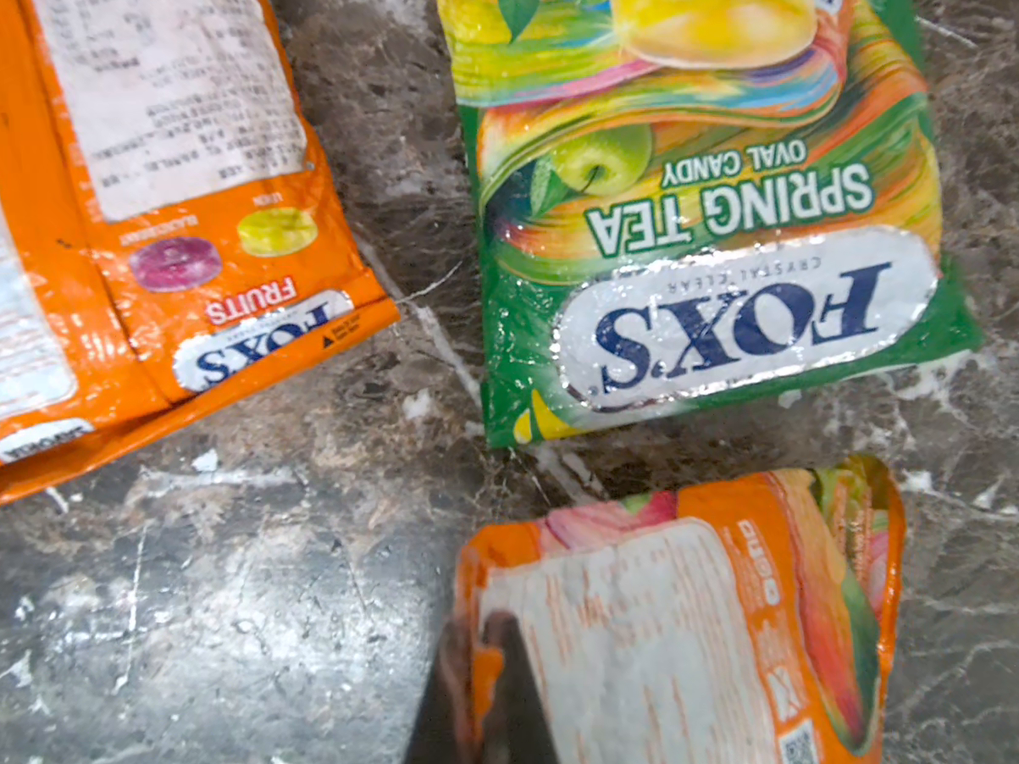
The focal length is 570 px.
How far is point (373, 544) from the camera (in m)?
0.17
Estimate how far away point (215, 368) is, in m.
0.14
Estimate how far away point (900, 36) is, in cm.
15.1
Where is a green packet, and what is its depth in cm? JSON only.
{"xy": [677, 13], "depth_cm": 13.6}
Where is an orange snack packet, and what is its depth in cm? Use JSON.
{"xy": [33, 319], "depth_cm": 12.5}
